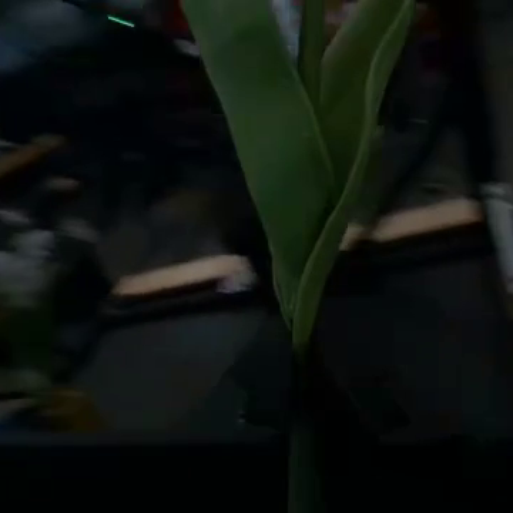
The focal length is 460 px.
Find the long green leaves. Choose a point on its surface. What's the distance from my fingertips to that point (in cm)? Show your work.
Where the fingertips would meet: at (302, 341), depth ~ 11.0 cm
Long green leaves: at (291, 170), depth ~ 10.2 cm
Forward = object depth - fingertip depth = 10.2 - 11.0 = -0.8 cm
Right of the fingertips ~ -0.3 cm
Down from the fingertips ~ -3.9 cm
Distance = sqrt(forward**2 + right**2 + down**2) = sqrt((-0.8)**2 + (-0.3)**2 + (-3.9)**2) = 4.0 cm
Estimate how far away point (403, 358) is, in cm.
57.2
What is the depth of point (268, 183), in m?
0.103
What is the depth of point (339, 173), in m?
0.103
